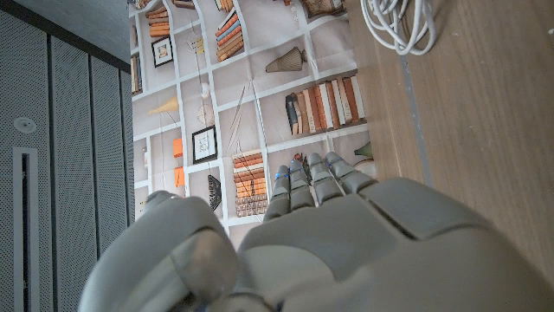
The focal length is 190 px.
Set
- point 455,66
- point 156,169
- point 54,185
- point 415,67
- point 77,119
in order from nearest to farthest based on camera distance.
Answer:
point 455,66
point 415,67
point 156,169
point 54,185
point 77,119

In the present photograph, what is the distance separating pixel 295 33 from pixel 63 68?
55.68 inches

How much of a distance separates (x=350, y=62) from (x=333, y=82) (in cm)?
6.9

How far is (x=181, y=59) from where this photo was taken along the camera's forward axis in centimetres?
73.9

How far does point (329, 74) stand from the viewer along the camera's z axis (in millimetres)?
573

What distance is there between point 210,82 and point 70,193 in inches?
42.56

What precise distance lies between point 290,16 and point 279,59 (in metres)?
0.13

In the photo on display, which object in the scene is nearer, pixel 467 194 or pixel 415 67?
pixel 467 194

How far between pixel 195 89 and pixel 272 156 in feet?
1.24

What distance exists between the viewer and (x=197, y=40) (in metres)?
0.73

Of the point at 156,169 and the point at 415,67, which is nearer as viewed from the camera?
the point at 415,67

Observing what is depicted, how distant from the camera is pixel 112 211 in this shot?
126.4 centimetres

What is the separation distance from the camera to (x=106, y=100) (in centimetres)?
133.6

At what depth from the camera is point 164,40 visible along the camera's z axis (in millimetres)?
776

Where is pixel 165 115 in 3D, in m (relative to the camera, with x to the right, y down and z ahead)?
(-0.404, -0.157, 0.728)

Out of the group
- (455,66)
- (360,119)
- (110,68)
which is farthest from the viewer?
(110,68)

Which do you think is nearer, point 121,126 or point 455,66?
point 455,66

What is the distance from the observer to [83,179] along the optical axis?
1148 millimetres

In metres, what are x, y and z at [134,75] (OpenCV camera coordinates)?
(-0.572, -0.323, 0.798)

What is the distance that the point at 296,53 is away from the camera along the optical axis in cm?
60.8

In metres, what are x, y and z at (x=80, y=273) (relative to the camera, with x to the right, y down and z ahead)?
(-1.052, 0.564, 1.053)

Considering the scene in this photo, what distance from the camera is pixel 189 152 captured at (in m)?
0.68

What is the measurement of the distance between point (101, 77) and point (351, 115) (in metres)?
1.66
